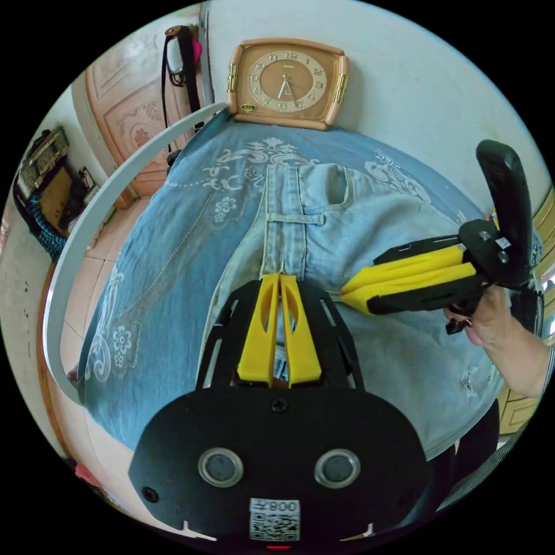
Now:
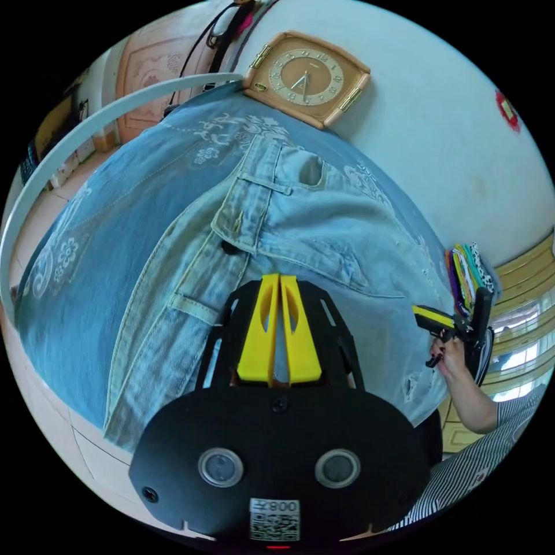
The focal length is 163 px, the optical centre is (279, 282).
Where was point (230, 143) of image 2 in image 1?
[242, 184]
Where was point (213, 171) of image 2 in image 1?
[236, 226]
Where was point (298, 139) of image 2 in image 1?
[308, 151]
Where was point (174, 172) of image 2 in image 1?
[198, 239]
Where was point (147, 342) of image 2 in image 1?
hidden
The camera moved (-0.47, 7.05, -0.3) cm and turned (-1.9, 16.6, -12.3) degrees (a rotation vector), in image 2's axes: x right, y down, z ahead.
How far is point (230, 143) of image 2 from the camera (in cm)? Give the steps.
Match in image 1: (242, 184)
Lens distortion: too large to triangulate
Depth by eye: about 27.9 cm
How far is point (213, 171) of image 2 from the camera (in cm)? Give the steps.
Match in image 1: (236, 226)
Lens distortion: too large to triangulate
Depth by eye: about 23.9 cm
